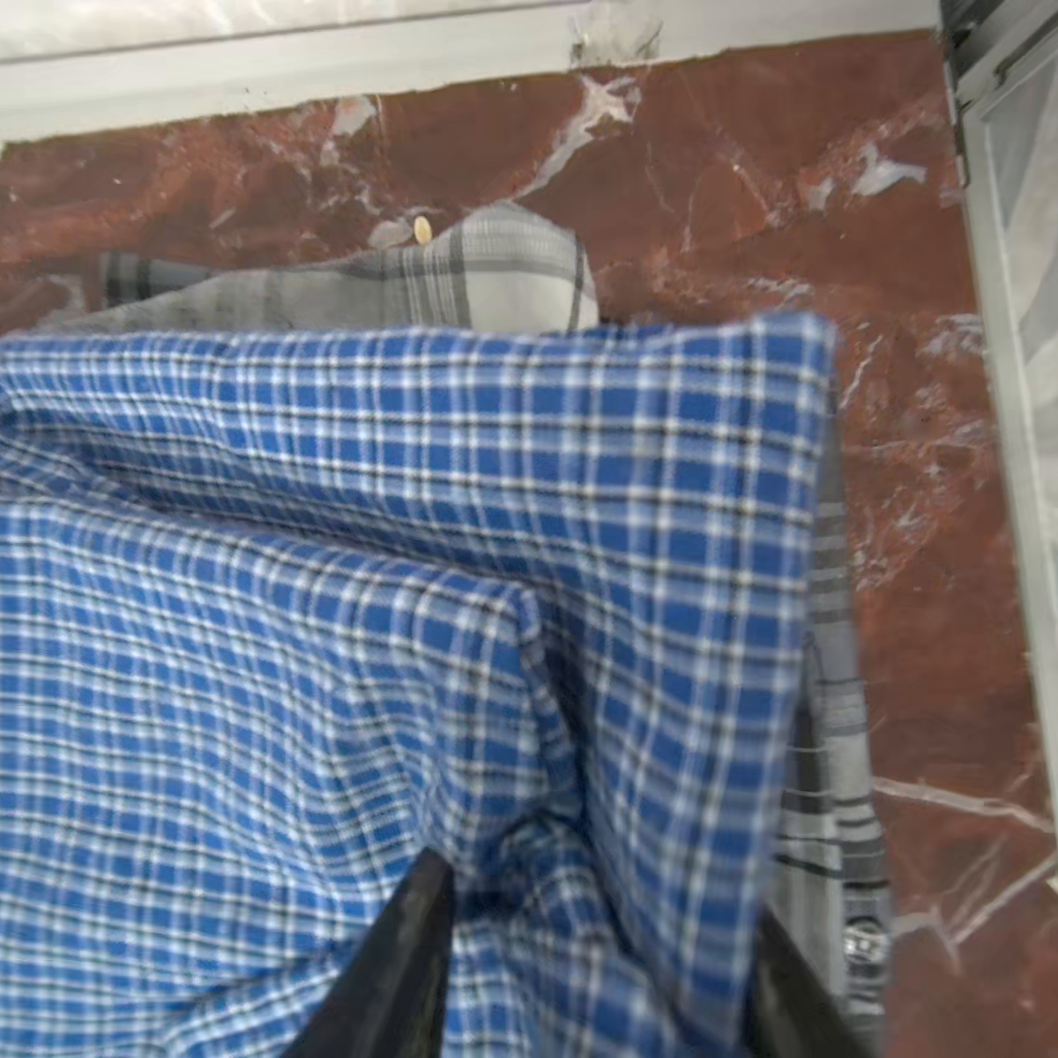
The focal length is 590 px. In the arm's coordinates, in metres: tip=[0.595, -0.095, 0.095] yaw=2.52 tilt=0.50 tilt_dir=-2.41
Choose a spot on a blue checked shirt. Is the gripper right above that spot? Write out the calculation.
Blue checked shirt: at (215, 619)
Where the gripper would land: (545, 724)
Error right in the picture ≈ -0.062 m
Error up in the picture ≈ 0.037 m
Picture right, in the arm's axes = (cos(yaw), sin(yaw)) = (cos(2.52), sin(2.52)) = (-0.813, 0.582)
Picture up, in the arm's axes = (-sin(yaw), cos(yaw)) = (-0.582, -0.813)
Move = error right * picture right + error up * picture up = -0.062 * (-0.813, 0.582) + 0.037 * (-0.582, -0.813) = (0.029, -0.066) m
New position = tip + move = (0.595, -0.095) + (0.029, -0.066) = (0.624, -0.161) m
Length of the move = sqrt(0.029^2 + (-0.066)^2) = 0.072 m
Lined up (within 0.02 m)? 0.072 >= 0.02, so no
